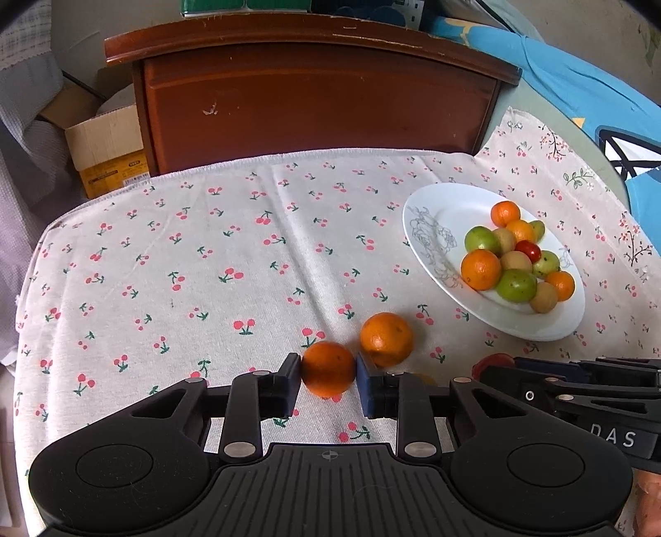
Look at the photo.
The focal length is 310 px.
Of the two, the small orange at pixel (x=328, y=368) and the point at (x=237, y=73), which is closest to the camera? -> small orange at pixel (x=328, y=368)
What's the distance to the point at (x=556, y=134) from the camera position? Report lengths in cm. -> 28.0
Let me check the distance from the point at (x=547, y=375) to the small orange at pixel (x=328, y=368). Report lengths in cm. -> 11.1
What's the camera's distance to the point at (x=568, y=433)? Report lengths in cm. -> 5.3
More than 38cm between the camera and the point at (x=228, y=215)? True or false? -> false
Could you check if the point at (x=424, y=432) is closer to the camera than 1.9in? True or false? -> false
